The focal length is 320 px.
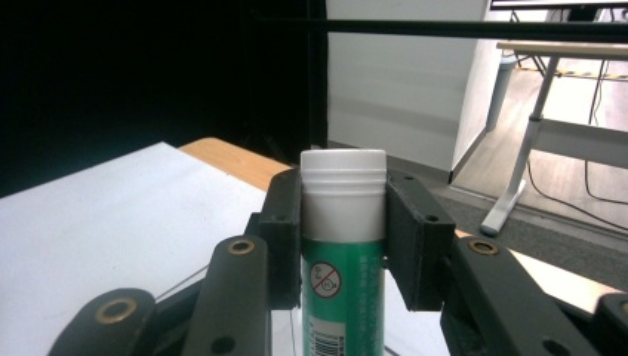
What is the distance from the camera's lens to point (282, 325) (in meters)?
0.260

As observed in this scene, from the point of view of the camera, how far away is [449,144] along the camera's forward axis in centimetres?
162.8

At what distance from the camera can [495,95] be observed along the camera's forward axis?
85.11 inches

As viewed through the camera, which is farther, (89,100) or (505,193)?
(505,193)

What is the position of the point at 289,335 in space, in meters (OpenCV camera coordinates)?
(-0.018, 0.124, 0.253)

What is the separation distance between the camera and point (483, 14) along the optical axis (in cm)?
130.5

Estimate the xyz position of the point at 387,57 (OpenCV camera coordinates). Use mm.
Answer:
(378, -616, 1623)

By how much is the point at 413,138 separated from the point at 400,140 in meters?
0.077

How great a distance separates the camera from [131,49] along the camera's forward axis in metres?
0.898

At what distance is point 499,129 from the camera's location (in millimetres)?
2332

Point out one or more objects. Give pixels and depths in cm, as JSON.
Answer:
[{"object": "tube", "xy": [342, 245], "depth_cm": 9.0}]

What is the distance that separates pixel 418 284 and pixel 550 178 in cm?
208.4

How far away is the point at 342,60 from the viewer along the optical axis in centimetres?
178.0

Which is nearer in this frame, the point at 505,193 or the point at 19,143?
the point at 19,143

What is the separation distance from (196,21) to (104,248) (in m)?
0.919

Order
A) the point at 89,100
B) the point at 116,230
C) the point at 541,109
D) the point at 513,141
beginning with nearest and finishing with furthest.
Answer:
the point at 116,230 → the point at 89,100 → the point at 541,109 → the point at 513,141

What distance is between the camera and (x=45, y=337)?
258mm

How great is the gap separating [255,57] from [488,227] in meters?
1.189
